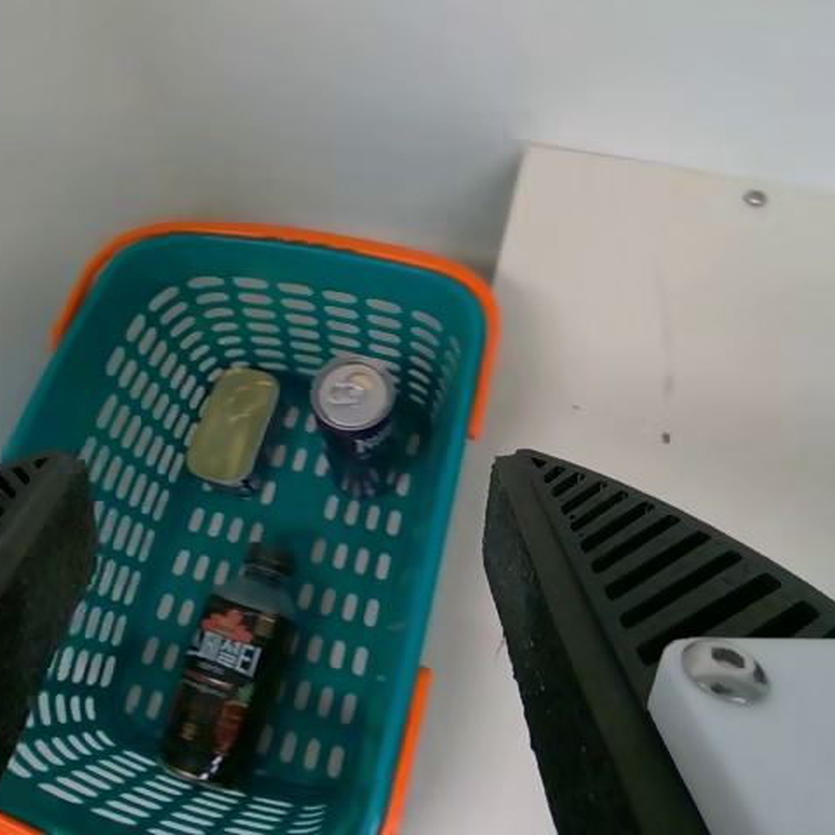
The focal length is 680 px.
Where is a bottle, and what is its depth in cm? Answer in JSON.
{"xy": [232, 672], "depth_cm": 46.2}
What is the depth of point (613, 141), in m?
0.507
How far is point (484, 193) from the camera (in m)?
0.592
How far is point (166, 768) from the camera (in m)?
0.449
